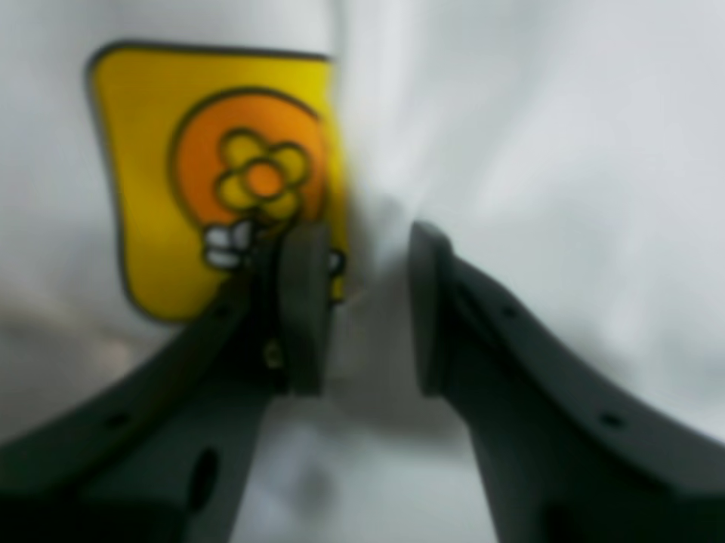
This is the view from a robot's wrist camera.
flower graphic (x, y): (245, 166)
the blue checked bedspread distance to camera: Can't see any blue checked bedspread
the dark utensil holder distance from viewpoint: Dark utensil holder not visible
